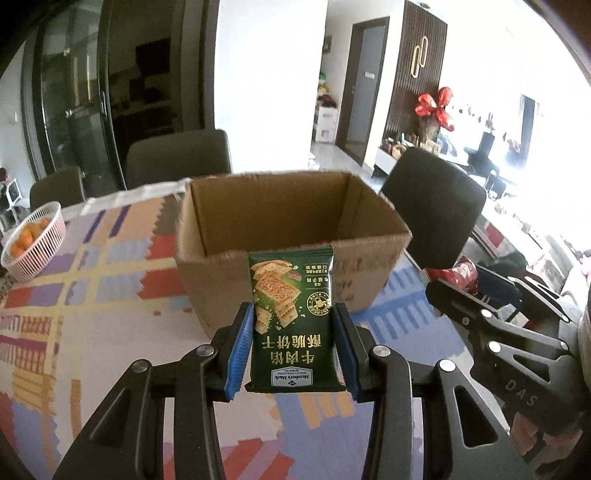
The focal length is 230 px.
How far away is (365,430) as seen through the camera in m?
0.20

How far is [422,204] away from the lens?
0.68m

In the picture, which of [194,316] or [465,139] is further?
[465,139]

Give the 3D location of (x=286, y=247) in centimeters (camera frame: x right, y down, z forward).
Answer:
(-1.1, -0.6, 38.5)

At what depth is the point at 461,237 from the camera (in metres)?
0.57

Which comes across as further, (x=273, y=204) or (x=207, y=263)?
(x=273, y=204)

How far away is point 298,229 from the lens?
0.36 meters

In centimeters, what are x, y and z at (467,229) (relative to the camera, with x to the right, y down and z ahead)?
(54.4, -6.6, 55.0)

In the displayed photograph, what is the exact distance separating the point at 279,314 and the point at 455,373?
90 millimetres

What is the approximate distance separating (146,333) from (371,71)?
377.7 cm

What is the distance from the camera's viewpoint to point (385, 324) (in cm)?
30.8

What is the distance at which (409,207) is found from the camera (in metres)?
0.73

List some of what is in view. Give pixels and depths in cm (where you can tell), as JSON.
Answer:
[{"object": "red packet", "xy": [462, 275], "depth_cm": 13.1}, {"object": "green cracker packet", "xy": [292, 318], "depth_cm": 11.7}, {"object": "colourful patterned cloth", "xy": [92, 281]}, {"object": "table", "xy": [129, 320], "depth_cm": 26.6}, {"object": "open cardboard box", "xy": [292, 236], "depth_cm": 37.2}]

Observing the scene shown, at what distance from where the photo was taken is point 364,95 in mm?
2694

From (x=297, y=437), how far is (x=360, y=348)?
201mm

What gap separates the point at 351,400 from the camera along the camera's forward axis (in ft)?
0.74

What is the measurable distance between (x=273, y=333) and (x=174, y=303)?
25.5cm

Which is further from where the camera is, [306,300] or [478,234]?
[478,234]
